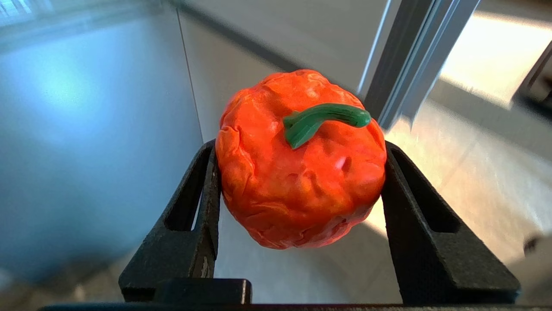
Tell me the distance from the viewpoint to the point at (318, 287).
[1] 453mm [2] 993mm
2
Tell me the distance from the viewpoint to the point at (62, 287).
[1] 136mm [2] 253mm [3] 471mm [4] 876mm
4
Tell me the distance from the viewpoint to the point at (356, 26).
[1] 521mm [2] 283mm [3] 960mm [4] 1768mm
2
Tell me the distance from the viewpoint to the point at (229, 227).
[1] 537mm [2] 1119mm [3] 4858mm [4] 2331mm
2
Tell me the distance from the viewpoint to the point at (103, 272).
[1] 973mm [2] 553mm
1
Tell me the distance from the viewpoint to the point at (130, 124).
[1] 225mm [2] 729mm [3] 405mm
2
